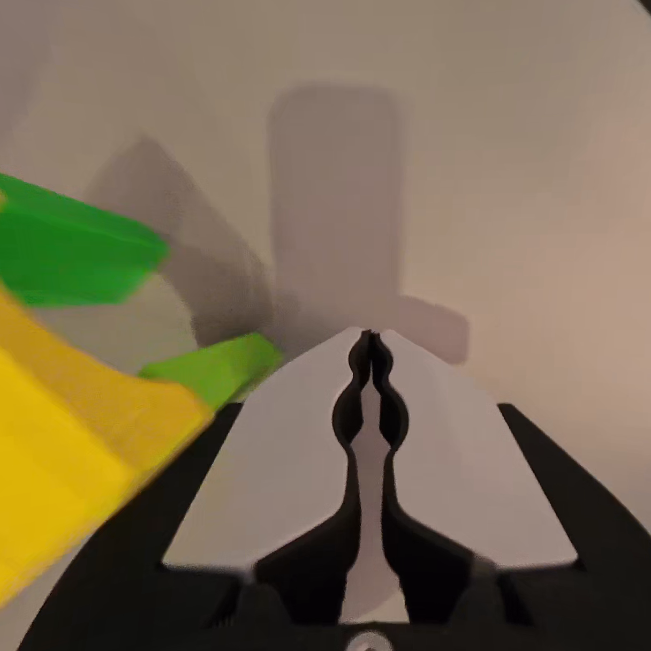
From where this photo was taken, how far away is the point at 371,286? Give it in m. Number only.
0.171
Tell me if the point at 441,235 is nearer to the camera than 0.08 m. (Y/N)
N
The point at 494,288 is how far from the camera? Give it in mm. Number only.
168
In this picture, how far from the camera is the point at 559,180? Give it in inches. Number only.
6.5
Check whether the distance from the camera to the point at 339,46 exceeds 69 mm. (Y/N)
Y
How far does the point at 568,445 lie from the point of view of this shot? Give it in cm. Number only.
17.0
